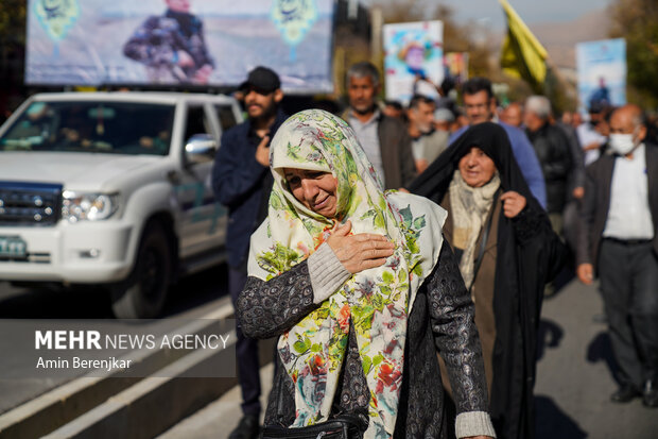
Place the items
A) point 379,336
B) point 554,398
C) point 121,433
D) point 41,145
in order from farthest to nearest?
point 41,145, point 554,398, point 121,433, point 379,336

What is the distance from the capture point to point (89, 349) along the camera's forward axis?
259 inches

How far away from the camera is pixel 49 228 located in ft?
24.1

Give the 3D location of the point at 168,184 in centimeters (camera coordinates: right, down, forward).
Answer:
(-147, -32, 834)

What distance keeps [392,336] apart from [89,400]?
2957 mm

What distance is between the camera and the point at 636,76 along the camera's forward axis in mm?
53500

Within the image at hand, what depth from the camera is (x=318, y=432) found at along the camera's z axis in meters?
2.58

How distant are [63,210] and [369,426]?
207 inches

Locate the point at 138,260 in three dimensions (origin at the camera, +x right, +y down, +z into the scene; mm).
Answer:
(-1640, 356, 7840)

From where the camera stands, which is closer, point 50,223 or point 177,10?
point 50,223

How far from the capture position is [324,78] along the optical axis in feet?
33.1

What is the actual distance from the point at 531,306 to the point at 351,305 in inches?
75.4

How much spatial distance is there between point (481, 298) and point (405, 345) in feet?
5.40

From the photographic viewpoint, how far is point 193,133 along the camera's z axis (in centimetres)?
928

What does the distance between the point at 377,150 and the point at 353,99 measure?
0.44 m

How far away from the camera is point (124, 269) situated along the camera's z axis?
7562mm

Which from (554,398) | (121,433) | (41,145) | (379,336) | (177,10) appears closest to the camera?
(379,336)

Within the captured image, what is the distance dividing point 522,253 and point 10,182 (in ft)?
15.4

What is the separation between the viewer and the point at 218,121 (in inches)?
385

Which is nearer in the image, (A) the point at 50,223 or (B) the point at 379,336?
(B) the point at 379,336

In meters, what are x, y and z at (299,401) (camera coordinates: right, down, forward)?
(-0.09, 0.53, 2.68)

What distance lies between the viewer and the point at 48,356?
6.18 m
